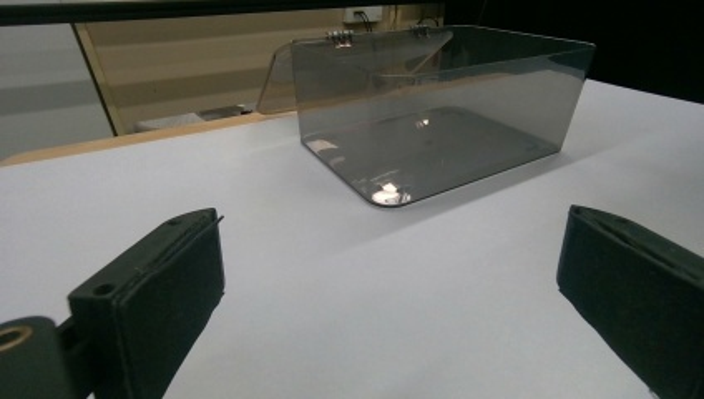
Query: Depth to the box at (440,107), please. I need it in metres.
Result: approx. 0.248 metres
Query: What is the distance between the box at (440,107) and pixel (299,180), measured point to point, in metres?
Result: approx. 0.134 metres
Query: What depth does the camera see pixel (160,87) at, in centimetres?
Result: approx. 126.0 centimetres
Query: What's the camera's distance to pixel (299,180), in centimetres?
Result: approx. 31.4 centimetres
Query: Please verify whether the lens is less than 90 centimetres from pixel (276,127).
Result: yes
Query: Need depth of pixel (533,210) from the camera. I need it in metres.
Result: approx. 0.272 metres
